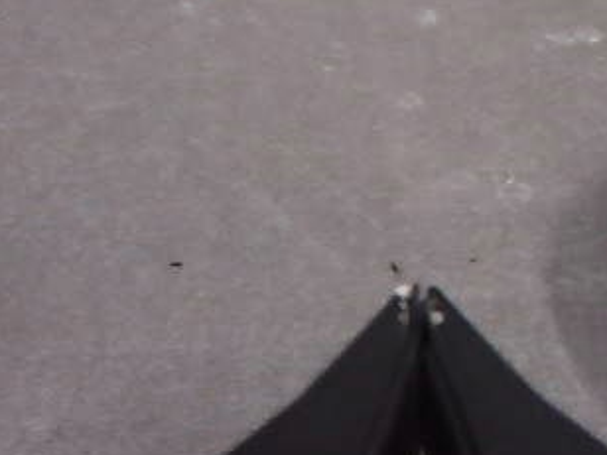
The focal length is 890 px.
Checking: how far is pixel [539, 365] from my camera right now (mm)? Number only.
278
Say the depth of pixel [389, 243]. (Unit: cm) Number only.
32.0
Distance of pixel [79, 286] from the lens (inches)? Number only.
11.8
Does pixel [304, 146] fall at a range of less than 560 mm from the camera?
yes
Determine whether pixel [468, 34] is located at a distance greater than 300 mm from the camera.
yes
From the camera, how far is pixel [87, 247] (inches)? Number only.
12.3
